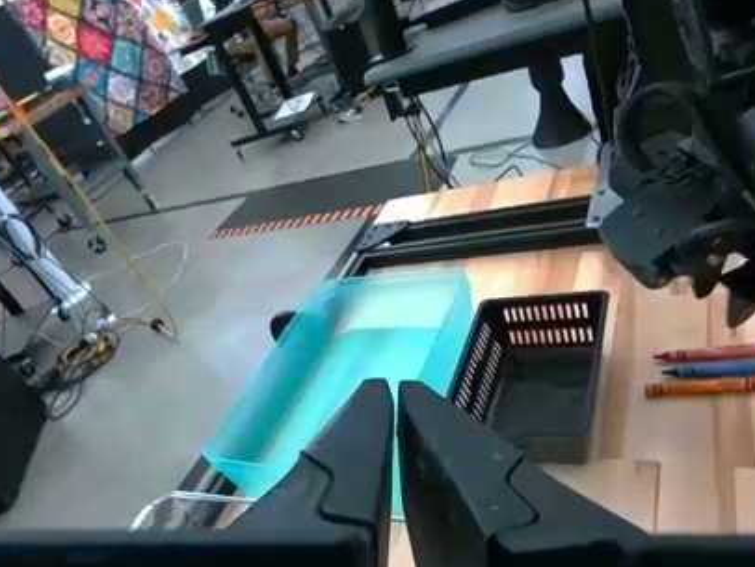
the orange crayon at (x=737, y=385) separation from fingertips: 43.3 centimeters
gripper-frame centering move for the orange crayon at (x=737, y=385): 27.9 centimeters to the right; 15.2 centimeters down
